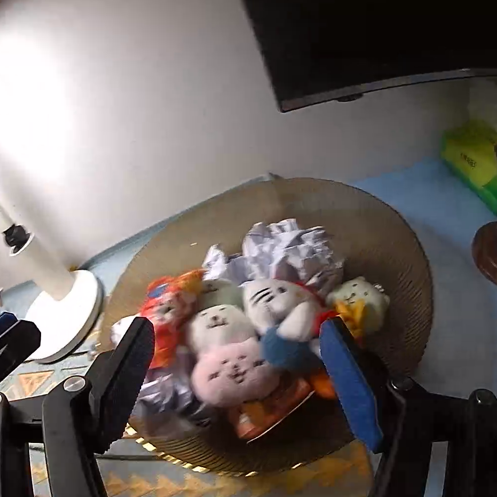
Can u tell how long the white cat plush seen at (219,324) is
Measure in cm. 4.1
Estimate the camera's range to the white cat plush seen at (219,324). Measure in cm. 19.0
